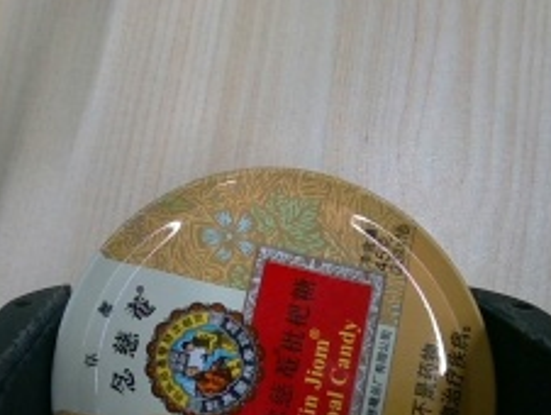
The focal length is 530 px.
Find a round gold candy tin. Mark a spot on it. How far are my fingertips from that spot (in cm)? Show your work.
Where the fingertips would meet: pixel (262, 321), depth: about 11.4 cm
Round gold candy tin: pixel (271, 377), depth: about 7.8 cm
Ahead = object depth - fingertip depth = 7.8 - 11.4 = -3.6 cm
Right of the fingertips: about -0.2 cm
Down from the fingertips: about 0.6 cm
Straight-line distance = sqrt(ahead^2 + right^2 + down^2) = sqrt((-3.6)^2 + (-0.2)^2 + 0.6^2) = 3.7 cm
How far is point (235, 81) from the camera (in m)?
0.143
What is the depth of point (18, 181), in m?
0.134
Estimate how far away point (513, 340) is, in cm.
8.2
